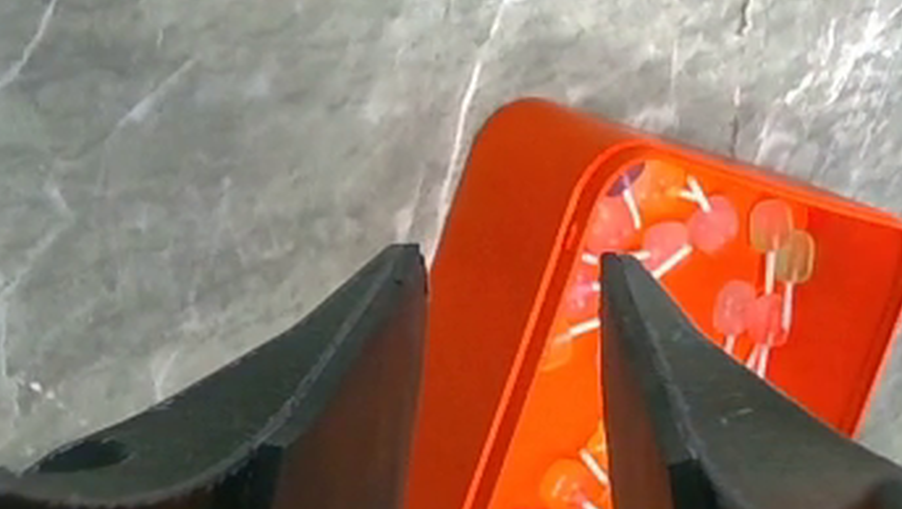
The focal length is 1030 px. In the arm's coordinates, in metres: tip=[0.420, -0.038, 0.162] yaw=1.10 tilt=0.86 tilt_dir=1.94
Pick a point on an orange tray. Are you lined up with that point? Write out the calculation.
Orange tray: pixel (512, 394)
Going straight down, the gripper lands at: (175, 89)
Gap right in the picture ≈ 0.072 m
Gap up in the picture ≈ -0.090 m
Picture right, in the arm's axes = (cos(yaw), sin(yaw)) = (cos(1.10), sin(1.10)) = (0.454, 0.891)
Picture up, in the arm's axes = (-sin(yaw), cos(yaw)) = (-0.891, 0.454)
Move = gap right * picture right + gap up * picture up = 0.072 * (0.454, 0.891) + (-0.090) * (-0.891, 0.454) = (0.113, 0.023) m
Target = tip + move = (0.420, -0.038) + (0.113, 0.023) = (0.533, -0.015) m
Length of the move = sqrt(0.113^2 + 0.023^2) = 0.115 m
Lined up (within 0.02 m)? 0.115 >= 0.02, so no
